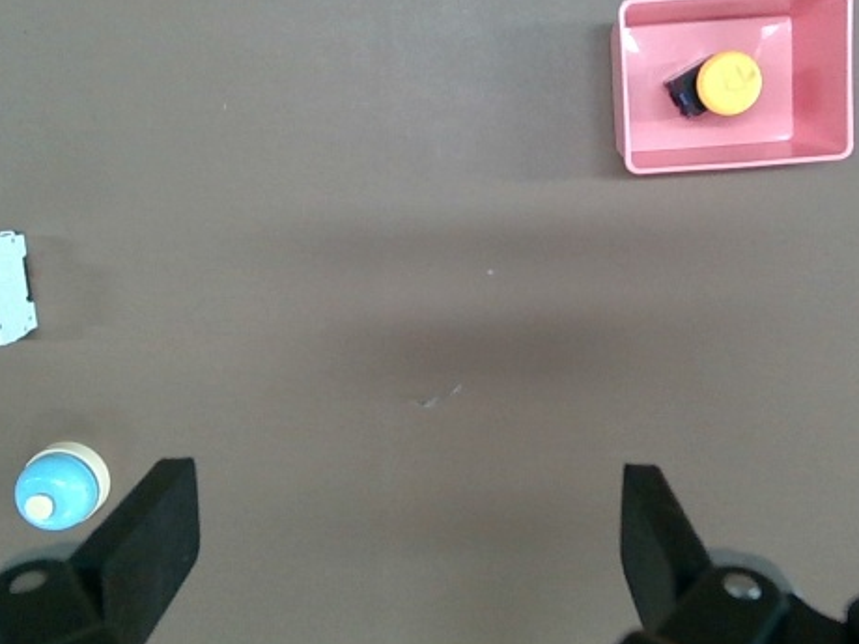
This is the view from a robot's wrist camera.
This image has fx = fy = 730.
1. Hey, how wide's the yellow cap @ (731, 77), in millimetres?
Approx. 39 mm.
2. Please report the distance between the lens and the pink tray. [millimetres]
Approx. 502 mm.
